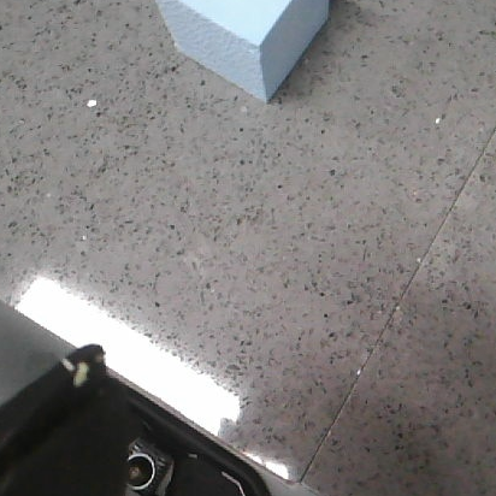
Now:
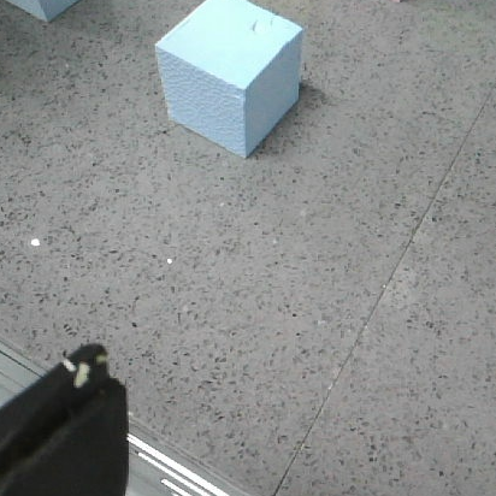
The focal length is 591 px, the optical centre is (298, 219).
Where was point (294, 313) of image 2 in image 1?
[321, 292]
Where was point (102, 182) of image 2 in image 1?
[110, 137]
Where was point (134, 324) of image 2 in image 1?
[157, 304]
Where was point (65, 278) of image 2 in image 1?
[82, 253]
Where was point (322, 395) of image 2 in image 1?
[349, 381]
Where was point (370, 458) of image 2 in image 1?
[396, 446]
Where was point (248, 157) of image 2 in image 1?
[270, 101]
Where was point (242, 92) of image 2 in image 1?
[257, 47]
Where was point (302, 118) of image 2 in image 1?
[333, 45]
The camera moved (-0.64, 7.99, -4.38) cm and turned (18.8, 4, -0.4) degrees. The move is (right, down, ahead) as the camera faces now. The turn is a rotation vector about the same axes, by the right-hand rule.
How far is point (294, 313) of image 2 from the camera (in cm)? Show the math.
Match in image 1: (321, 292)
Lens distortion: small
With the camera's turn undone = (321, 292) rotated by (-18.8, -4, 0.4) degrees = (278, 505)
Parallax in y = 505 − 313 = 192 px
Pixels from centre = 505 − 219 = 286 px
Depth = (focal length × move down − pixels from centre × move ahead) ÷ parallax = (591 × 7.99 − 286 × (-4.38)) ÷ 192 = (4722.09 − (-1252.68)) ÷ 192 = 5974.77 ÷ 192 = 31.1 cm
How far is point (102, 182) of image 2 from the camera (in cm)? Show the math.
Match in image 1: (110, 137)
Lens distortion: small
With the camera's turn undone = (110, 137) rotated by (-18.8, -4, 0.4) degrees = (61, 332)
Parallax in y = 332 − 182 = 150 px
Pixels from centre = 332 − 219 = 113 px
Depth = (focal length × move down − pixels from centre × move ahead) ÷ parallax = (591 × 7.99 − 113 × (-4.38)) ÷ 150 = (4722.09 − (-494.94)) ÷ 150 = 5217.03 ÷ 150 = 34.8 cm
